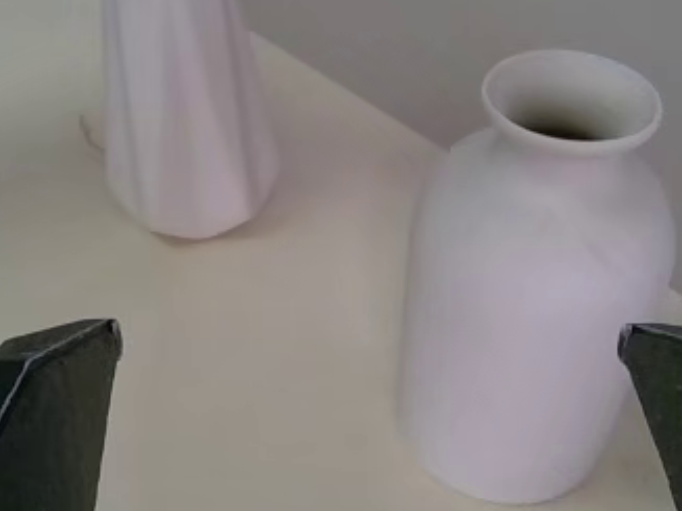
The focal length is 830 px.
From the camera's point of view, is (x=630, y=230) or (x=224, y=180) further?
(x=224, y=180)

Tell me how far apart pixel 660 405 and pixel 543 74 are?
155mm

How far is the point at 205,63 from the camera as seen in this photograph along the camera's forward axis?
33.1 centimetres

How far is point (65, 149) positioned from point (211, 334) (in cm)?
15.8

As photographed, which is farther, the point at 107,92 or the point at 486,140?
the point at 107,92

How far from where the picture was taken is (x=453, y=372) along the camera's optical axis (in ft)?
0.846

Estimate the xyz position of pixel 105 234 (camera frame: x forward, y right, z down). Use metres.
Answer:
(0.389, -0.112, -0.010)

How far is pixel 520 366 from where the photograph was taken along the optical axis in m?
0.241

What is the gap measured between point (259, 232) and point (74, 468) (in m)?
0.311

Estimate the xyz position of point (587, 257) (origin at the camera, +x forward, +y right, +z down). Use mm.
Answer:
(218, 64, 1)

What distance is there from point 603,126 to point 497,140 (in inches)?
1.20

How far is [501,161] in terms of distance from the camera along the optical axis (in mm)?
223

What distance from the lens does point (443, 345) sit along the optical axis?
256 mm

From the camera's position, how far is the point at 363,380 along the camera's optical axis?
33.0 centimetres

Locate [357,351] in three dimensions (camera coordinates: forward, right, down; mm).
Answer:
(342, 7, 40)

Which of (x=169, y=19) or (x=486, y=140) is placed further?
(x=169, y=19)

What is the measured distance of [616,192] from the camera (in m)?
0.215

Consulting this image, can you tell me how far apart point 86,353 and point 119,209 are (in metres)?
0.324

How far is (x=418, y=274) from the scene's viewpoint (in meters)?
0.257

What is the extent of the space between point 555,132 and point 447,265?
0.160 ft

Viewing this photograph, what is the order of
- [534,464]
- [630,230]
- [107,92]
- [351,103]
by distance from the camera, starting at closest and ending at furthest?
[630,230]
[534,464]
[107,92]
[351,103]

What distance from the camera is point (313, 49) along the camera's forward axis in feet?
1.710

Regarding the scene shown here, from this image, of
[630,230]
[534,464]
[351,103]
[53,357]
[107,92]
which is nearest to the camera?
[53,357]
